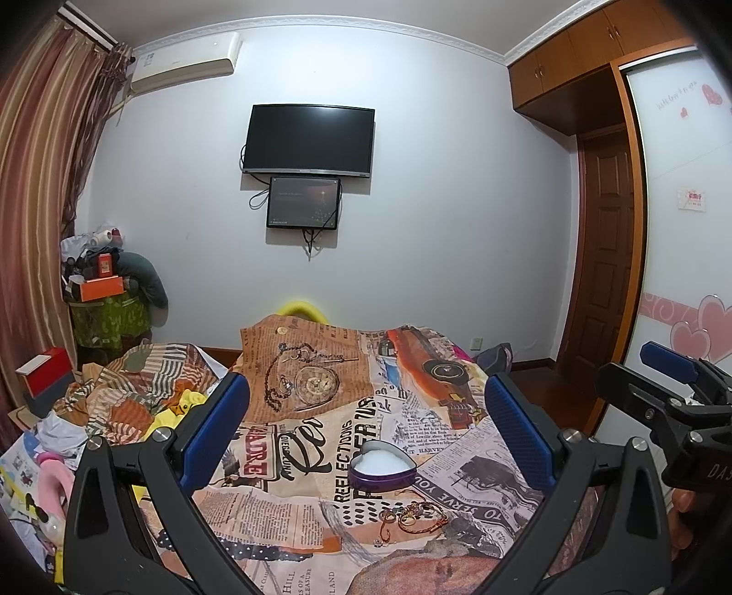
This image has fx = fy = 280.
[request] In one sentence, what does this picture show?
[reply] A gripper is held over a bed with a newspaper-print cover in a cluttered bedroom, with an open container and some jewellery lying on the bed.
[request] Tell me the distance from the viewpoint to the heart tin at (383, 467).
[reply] 37.2 cm
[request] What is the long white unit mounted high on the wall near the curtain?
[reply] An air conditioner
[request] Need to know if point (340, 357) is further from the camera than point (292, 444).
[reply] yes
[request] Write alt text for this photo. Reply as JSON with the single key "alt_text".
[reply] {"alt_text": "Wide-angle view past black and blue gripper fingers of a bedroom with two dark screens on a pale wall, a striped curtain and a printed bed cover."}
